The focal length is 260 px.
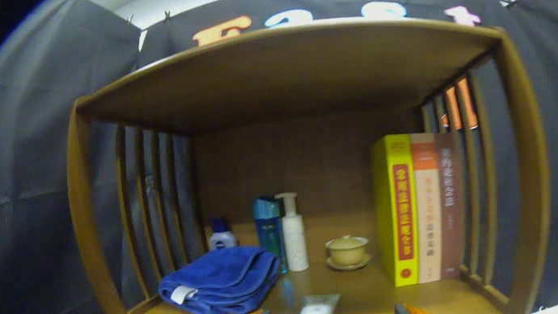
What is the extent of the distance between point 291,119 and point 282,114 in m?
0.051

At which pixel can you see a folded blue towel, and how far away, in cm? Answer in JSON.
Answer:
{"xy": [220, 280], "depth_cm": 35.3}

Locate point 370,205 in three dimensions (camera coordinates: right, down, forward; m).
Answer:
(0.193, 0.117, 0.526)

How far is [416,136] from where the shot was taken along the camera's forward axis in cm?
36.8

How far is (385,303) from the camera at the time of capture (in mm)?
290

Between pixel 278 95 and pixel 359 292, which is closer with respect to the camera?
pixel 359 292

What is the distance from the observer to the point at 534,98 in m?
0.161

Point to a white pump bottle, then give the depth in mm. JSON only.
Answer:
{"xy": [293, 230], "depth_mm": 512}

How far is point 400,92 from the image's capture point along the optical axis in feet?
1.405

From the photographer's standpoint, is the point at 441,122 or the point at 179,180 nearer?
the point at 441,122

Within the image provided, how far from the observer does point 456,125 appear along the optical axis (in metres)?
0.361

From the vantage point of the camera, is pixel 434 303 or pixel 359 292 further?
pixel 359 292

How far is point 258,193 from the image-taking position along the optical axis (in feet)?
1.927

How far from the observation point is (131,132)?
0.443m

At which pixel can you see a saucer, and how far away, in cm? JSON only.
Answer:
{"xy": [348, 265], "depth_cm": 45.4}

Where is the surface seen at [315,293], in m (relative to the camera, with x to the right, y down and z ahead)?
(0.053, 0.255, 0.374)

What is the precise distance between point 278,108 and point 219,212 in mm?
306

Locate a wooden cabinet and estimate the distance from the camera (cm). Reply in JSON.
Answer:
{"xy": [528, 174], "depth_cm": 17.0}

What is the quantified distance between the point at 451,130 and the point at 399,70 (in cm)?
14.9

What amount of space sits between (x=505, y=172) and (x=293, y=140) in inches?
32.76

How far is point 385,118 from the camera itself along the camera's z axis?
54.8 cm
